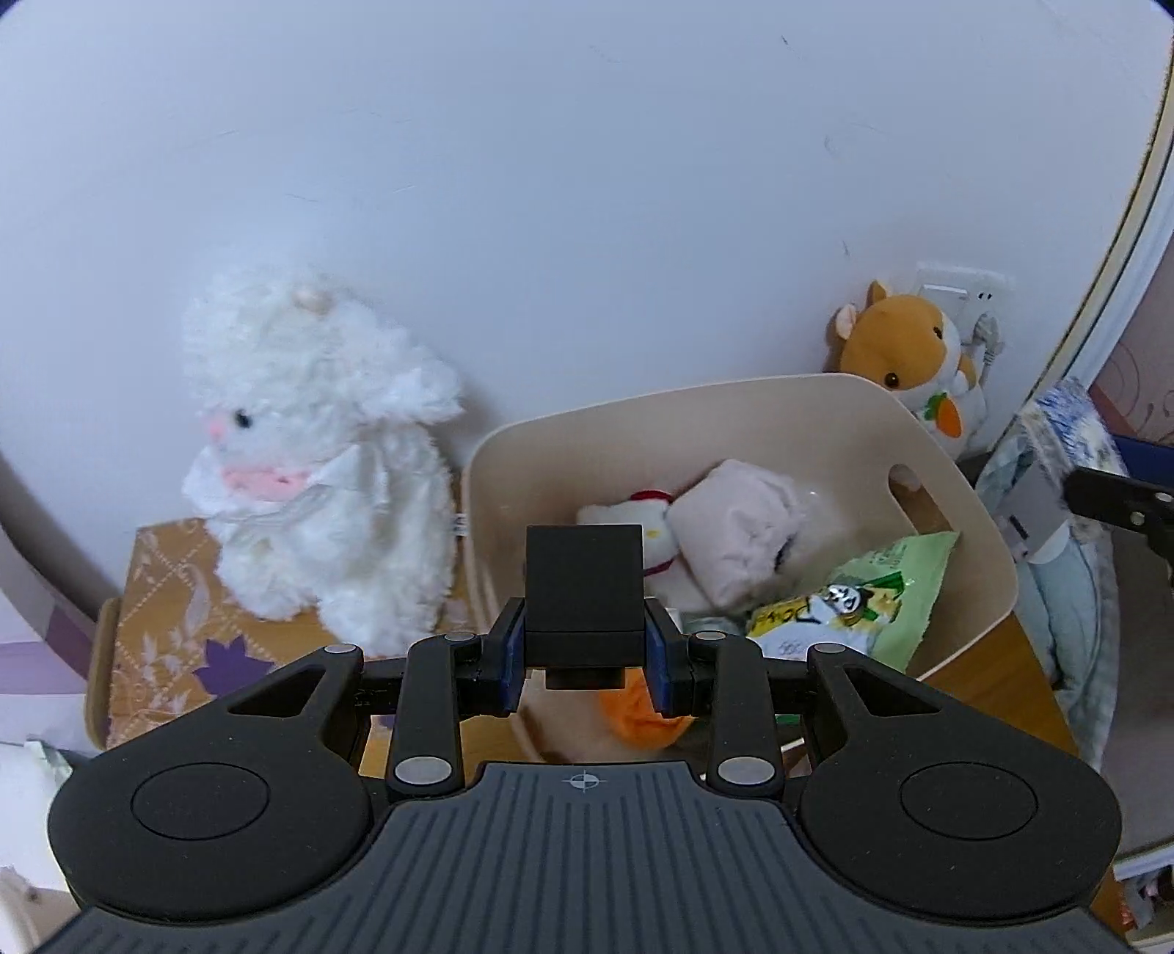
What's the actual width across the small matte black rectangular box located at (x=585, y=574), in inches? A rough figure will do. 1 inch
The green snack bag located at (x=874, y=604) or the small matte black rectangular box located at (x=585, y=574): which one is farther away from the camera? The green snack bag
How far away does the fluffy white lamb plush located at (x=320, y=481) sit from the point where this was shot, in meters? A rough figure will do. 0.25 meters
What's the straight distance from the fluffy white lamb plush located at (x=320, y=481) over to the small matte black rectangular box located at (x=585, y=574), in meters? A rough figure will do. 0.18 meters
